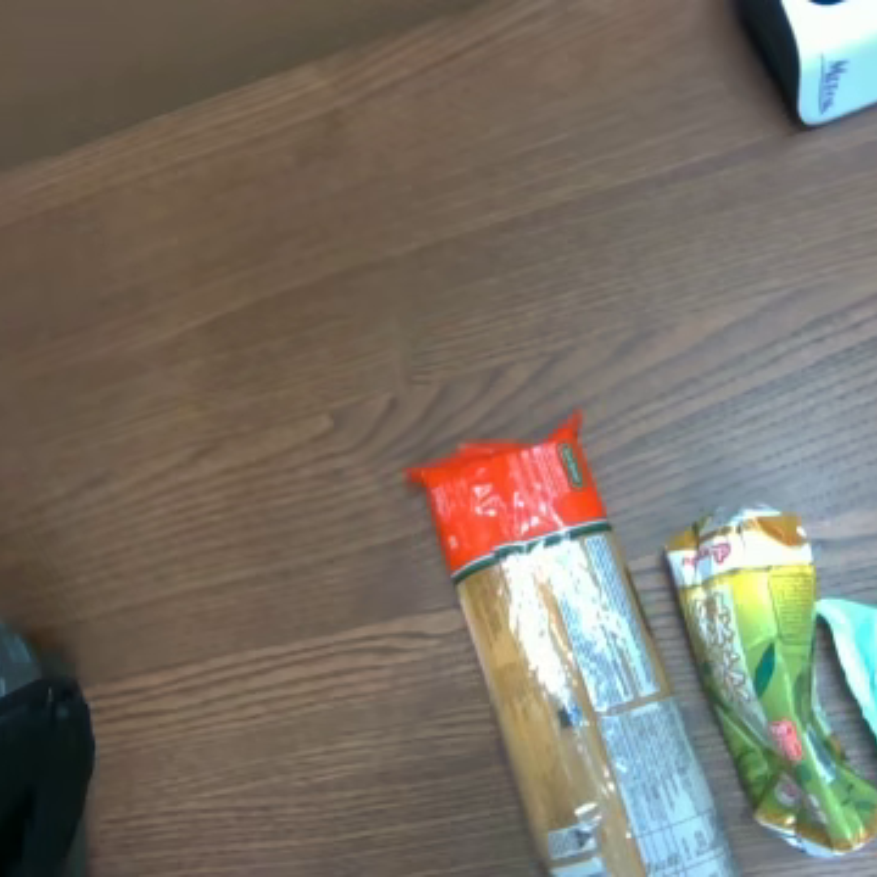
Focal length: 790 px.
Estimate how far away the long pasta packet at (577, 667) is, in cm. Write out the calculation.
Real span ≈ 7.7 cm
Opposite edges: (493, 696), (652, 642)
Span in pixels = √((652 - 493)² + (696 - 642)²) = 168 px
Distance = focal length · real span / span in pixels = 790 · 7.7 / 168 = 36.2 cm
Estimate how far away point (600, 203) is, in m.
0.46
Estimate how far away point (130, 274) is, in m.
0.52
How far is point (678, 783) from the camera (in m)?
0.33
